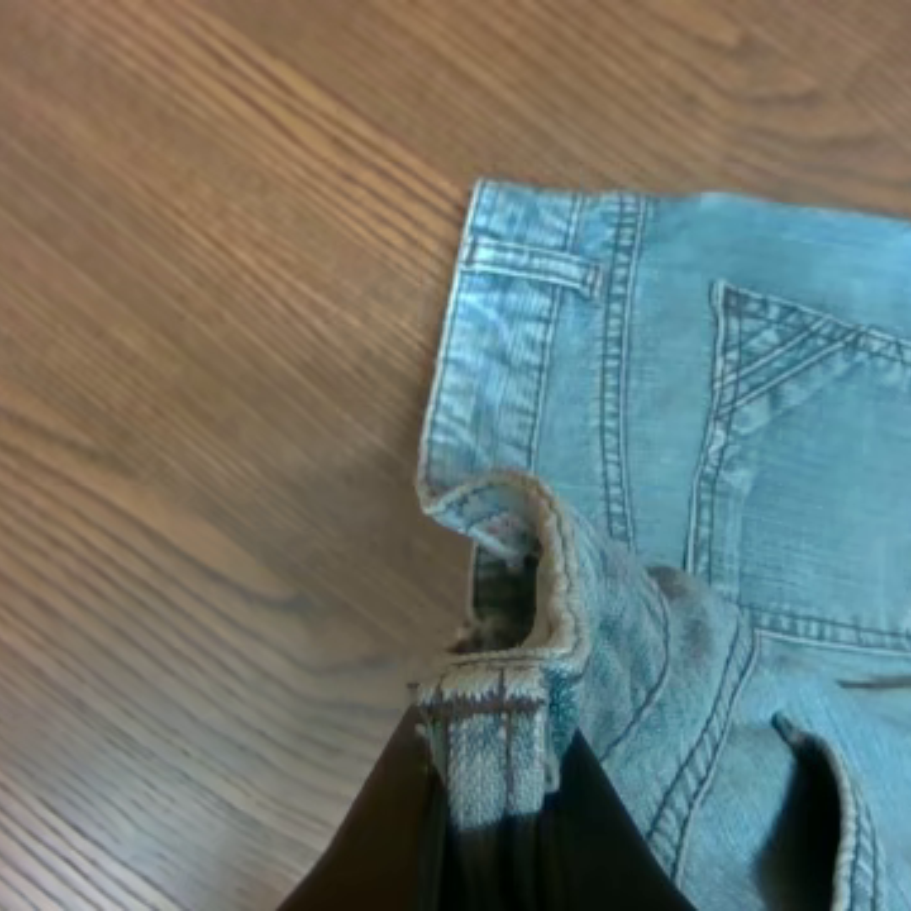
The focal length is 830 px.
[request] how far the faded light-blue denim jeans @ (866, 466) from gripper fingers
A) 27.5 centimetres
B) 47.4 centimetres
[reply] A) 27.5 centimetres
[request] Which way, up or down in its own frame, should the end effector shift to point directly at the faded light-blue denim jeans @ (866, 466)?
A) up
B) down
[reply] B) down
